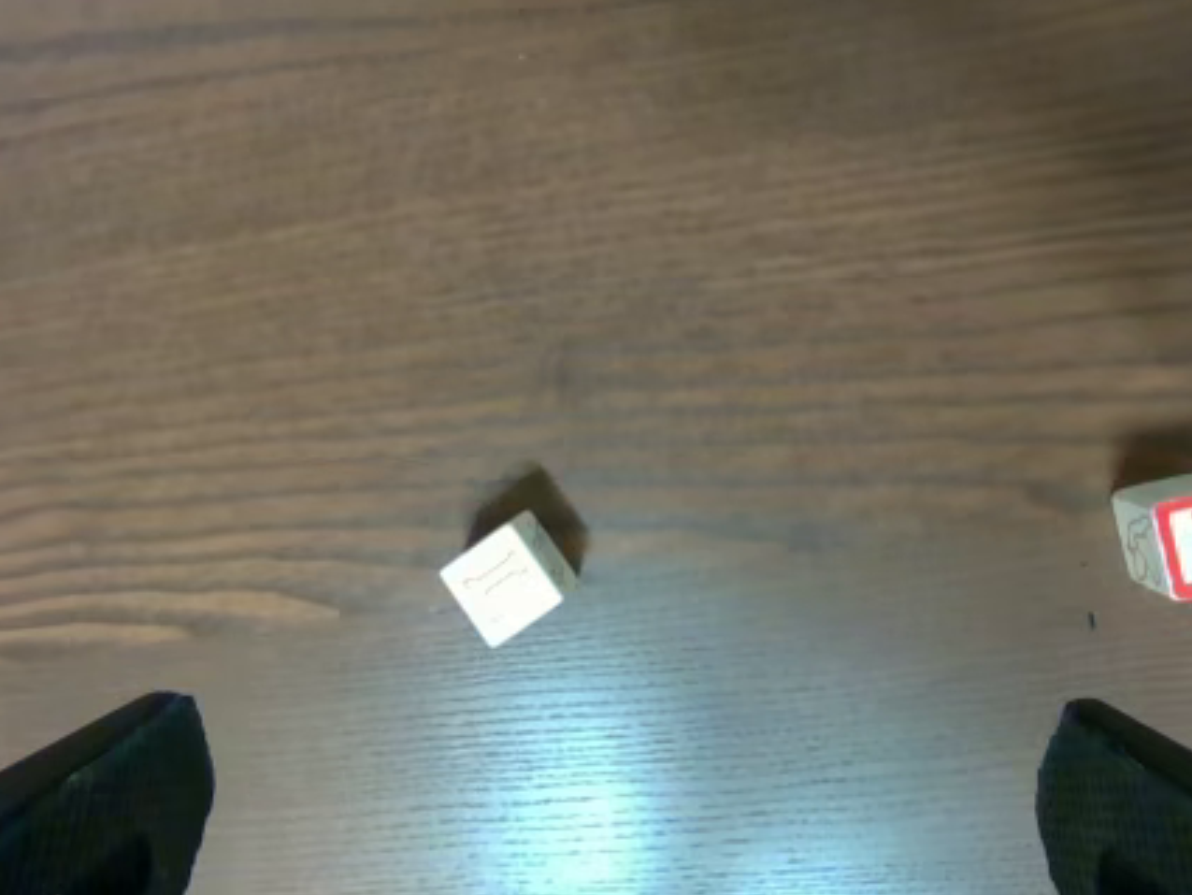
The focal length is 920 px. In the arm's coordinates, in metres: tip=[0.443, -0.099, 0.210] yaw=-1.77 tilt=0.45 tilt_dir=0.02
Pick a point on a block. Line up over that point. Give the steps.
Block: pixel (1190, 520)
Going straight down, the gripper lands at: (676, 513)
Gap right in the image ≈ 0.152 m
Gap up in the image ≈ 0.006 m
Image right, in the arm's axes = (cos(yaw), sin(yaw)) = (cos(-1.77), sin(-1.77)) = (-0.198, -0.980)
Image up, in the arm's axes = (-sin(yaw), cos(yaw)) = (0.980, -0.198)
Move = gap right * image right + gap up * image up = 0.152 * (-0.198, -0.980) + 0.006 * (0.980, -0.198) = (-0.024, -0.150) m
New position = tip + move = (0.443, -0.099) + (-0.024, -0.150) = (0.419, -0.249) m
Distance to move = sqrt((-0.024)^2 + (-0.150)^2) = 0.152 m
Lined up to begin with (within 0.02 m)? 0.152 >= 0.02, so no
